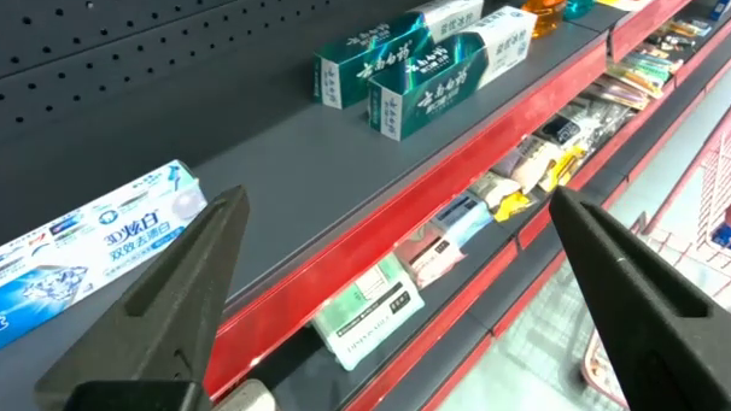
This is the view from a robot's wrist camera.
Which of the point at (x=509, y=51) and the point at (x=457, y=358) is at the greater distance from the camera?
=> The point at (x=457, y=358).
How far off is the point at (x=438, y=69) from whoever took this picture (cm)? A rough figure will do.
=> 35 centimetres.
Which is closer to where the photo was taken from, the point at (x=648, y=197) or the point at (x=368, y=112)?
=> The point at (x=368, y=112).
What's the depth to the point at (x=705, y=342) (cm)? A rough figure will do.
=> 7 centimetres.
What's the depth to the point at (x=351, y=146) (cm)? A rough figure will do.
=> 35 centimetres.
